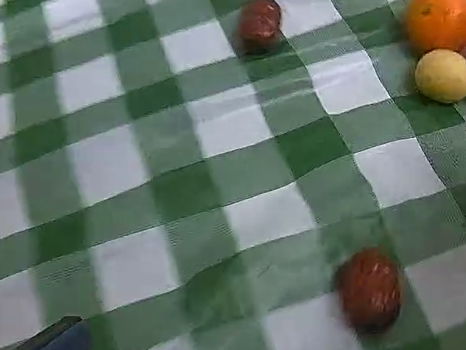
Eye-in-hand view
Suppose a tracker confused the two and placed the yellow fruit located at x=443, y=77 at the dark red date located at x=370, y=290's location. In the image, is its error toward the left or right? left
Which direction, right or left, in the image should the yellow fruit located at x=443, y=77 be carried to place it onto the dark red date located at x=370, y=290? left
